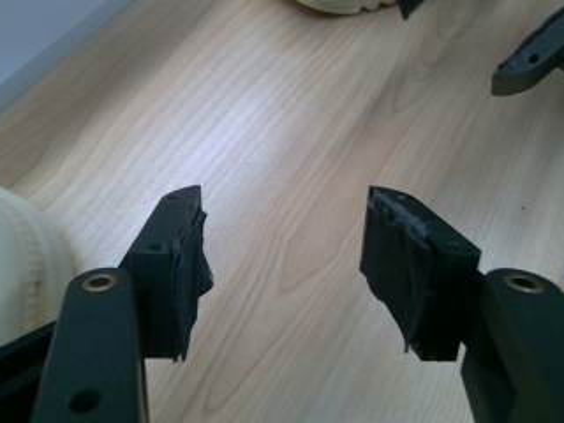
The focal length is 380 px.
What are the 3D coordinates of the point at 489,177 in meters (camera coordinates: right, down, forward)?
(0.117, -0.020, 0.229)

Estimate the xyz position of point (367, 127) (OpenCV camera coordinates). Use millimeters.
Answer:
(47, -47, 220)

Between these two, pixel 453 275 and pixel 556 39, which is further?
pixel 556 39

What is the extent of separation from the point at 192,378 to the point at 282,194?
0.09 m

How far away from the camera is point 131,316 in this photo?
6.1 centimetres

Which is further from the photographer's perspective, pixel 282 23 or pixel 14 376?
pixel 282 23

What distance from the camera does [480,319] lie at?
0.236 feet

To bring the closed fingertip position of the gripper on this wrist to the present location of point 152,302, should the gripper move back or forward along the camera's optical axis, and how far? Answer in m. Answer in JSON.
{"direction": "back", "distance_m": 0.039}

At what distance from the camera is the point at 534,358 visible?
56 millimetres

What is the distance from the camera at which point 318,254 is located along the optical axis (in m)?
0.18

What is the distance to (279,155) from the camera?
199 mm

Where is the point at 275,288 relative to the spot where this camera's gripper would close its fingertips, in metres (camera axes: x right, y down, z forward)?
(-0.003, 0.028, 0.060)

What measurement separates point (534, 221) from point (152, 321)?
225mm

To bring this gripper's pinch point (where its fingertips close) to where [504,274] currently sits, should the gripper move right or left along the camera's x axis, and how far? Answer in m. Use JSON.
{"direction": "right", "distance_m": 0.041}

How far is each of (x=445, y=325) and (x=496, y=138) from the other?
20.2cm

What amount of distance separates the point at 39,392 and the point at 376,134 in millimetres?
204

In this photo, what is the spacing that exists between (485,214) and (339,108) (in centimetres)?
9.9

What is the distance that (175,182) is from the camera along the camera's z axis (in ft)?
0.59

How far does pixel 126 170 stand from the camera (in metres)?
0.18

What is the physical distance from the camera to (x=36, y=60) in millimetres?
178

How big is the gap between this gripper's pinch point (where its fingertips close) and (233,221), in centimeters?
7.1

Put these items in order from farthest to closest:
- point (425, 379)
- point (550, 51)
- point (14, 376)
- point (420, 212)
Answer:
point (425, 379)
point (550, 51)
point (420, 212)
point (14, 376)

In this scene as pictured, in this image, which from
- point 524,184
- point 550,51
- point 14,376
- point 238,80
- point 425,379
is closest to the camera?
point 14,376

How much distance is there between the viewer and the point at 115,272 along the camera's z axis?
71 millimetres

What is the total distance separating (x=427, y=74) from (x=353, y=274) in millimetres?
143

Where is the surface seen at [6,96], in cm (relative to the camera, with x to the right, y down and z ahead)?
(-13.3, -5.6, 17.1)

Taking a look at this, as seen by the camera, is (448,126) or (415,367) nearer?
(415,367)
